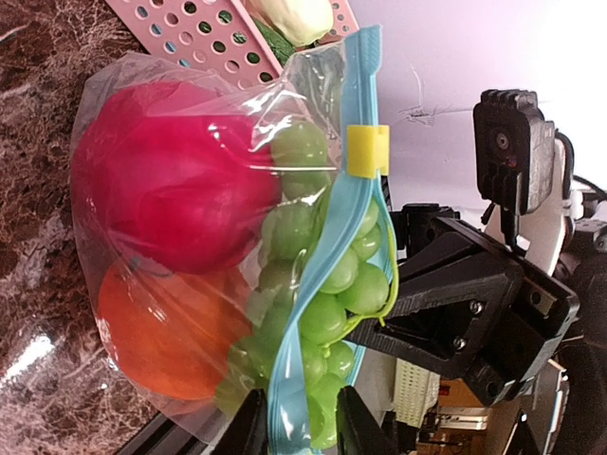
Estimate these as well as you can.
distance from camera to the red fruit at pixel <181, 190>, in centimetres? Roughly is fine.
9 centimetres.
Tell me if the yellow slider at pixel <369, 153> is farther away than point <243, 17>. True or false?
False.
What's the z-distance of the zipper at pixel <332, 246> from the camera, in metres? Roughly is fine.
0.09 metres.
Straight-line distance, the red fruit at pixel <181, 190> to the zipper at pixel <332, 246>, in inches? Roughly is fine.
2 inches.
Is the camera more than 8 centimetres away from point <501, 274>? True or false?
True.
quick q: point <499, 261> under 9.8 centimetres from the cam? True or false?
False.
